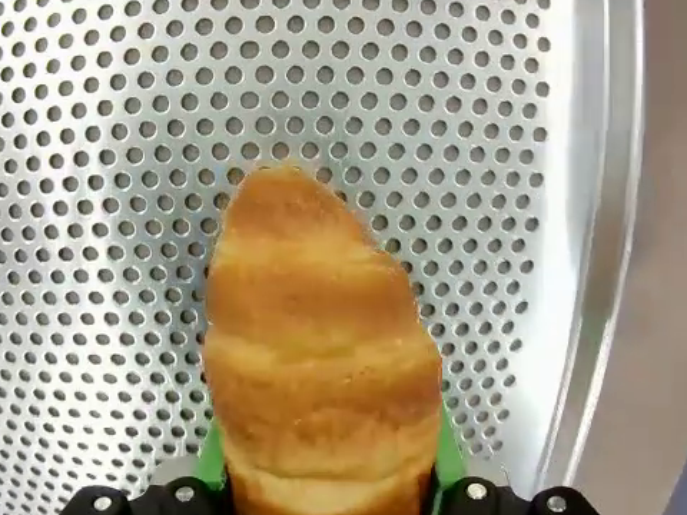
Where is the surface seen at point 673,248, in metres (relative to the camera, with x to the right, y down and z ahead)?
(0.122, -0.005, 0.165)

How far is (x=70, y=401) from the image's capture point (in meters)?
0.152

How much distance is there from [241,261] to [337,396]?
0.110 feet

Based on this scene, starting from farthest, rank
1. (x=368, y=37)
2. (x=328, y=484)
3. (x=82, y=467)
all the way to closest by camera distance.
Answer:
(x=82, y=467) → (x=368, y=37) → (x=328, y=484)

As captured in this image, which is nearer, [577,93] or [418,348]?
[418,348]

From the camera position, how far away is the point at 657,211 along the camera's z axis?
160mm

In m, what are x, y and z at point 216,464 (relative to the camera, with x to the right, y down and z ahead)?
(-0.029, 0.047, 0.109)

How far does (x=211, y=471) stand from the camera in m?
0.106

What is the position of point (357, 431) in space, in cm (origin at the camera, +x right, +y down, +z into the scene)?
(0.3, 3.4, 9.8)

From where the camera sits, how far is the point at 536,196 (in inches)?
5.95

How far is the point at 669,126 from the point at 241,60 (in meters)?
0.142

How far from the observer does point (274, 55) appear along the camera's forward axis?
0.436 ft

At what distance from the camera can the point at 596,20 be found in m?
0.137

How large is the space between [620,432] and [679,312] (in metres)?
0.055

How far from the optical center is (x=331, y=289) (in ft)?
0.331

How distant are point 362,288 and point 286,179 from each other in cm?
3.0

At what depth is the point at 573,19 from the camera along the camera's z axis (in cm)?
13.7

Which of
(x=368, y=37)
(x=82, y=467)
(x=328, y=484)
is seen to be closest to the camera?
(x=328, y=484)

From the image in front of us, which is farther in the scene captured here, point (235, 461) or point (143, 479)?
point (143, 479)

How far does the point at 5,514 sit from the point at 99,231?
0.135 meters

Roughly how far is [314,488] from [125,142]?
0.334ft

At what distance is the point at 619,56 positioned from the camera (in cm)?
13.7

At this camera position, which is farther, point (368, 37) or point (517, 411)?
point (517, 411)
